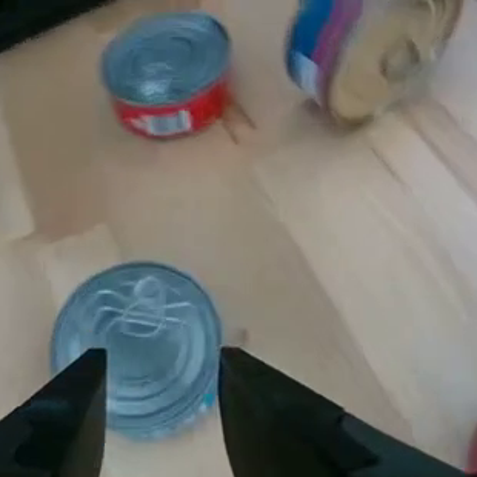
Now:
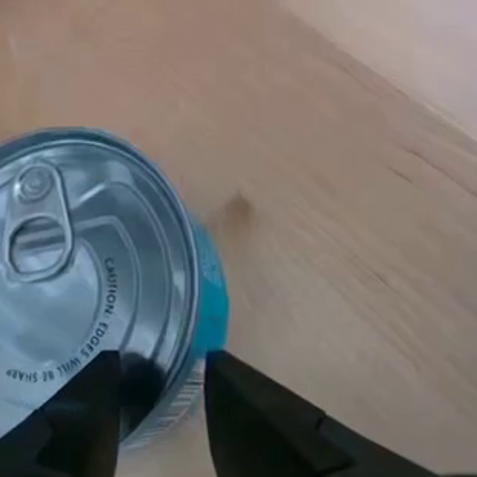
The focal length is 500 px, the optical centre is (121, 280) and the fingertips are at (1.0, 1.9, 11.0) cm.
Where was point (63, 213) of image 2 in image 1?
[162, 308]
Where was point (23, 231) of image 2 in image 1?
[135, 310]
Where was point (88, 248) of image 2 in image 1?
[170, 330]
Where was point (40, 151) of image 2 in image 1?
[155, 273]
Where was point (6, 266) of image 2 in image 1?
[122, 324]
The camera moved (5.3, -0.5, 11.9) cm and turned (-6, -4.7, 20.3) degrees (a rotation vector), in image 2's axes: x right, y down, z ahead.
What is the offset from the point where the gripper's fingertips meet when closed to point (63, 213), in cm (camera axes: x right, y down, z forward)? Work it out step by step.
In image 1: (162, 308)
Lens distortion: small
Corrected for the turn = (162, 308) rotated by (6, 4.7, -20.3) degrees = (201, 233)
Parallax in x = 201 - 63 = 138 px
Pixels from centre = 201 - 121 = 80 px
Depth = (focal length · move right - pixels from centre · move ahead) / parallax = (500 · 5.3 - 80 · 11.9) / 138 = (2650 - 952) / 138 = 1698 / 138 = 12.3 cm
Right of the camera = (x - centre x) · depth / focal length = (63 - 121) · 12.3 / 500 = -1.4 cm
Down from the camera = (y - centre y) · depth / focal length = (213 - 280) · 12.3 / 500 = -1.6 cm
Offset = (right, down, depth) - fingertips = (-1.4, -1.6, 12.3) - (1.0, 1.9, 11.0) = (-2.4, -3.5, 1.3) cm
Would the fingertips close on that exact spot? no
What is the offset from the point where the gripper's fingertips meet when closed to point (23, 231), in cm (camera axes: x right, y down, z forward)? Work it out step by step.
In image 1: (135, 310)
Lens distortion: small
Corrected for the turn = (135, 310) rotated by (6, 4.7, -20.3) degrees = (176, 245)
Parallax in x = 176 - 23 = 153 px
Pixels from centre = 176 - 121 = 55 px
Depth = (focal length · move right - pixels from centre · move ahead) / parallax = (500 · 5.3 - 55 · 11.9) / 153 = (2650 - 654.5) / 153 = 1995.5 / 153 = 13.0 cm
Right of the camera = (x - centre x) · depth / focal length = (23 - 121) · 13.0 / 500 = -2.5 cm
Down from the camera = (y - centre y) · depth / focal length = (231 - 280) · 13.0 / 500 = -1.3 cm
Offset = (right, down, depth) - fingertips = (-2.5, -1.3, 13.0) - (1.0, 1.9, 11.0) = (-3.5, -3.2, 2.0) cm
Would the fingertips close on that exact spot? no
